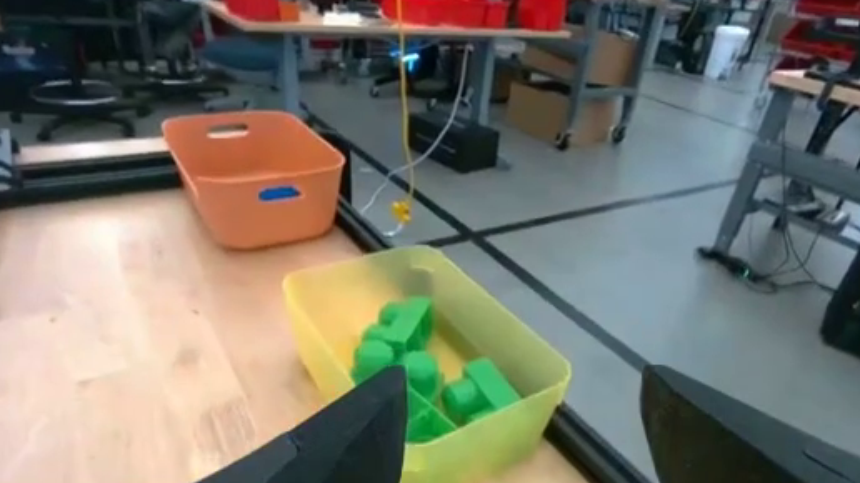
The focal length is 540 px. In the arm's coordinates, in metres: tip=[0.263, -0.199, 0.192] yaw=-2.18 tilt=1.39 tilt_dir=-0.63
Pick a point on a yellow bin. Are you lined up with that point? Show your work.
Yellow bin: at (435, 375)
Spot straight below the gripper: below the image
Error right in the image ~ -0.017 m
Error up in the image ~ 0.200 m
Image right, in the arm's axes = (cos(yaw), sin(yaw)) = (cos(-2.18), sin(-2.18)) = (-0.572, -0.820)
Image up, in the arm's axes = (-sin(yaw), cos(yaw)) = (0.820, -0.572)
Move = error right * image right + error up * image up = -0.017 * (-0.572, -0.820) + 0.200 * (0.820, -0.572) = (0.174, -0.100) m
New position = tip + move = (0.263, -0.199) + (0.174, -0.100) = (0.437, -0.299) m
Length of the move = sqrt(0.174**2 + (-0.100)**2) = 0.201 m
Lined up (within 0.02 m)? 0.201 >= 0.02, so no
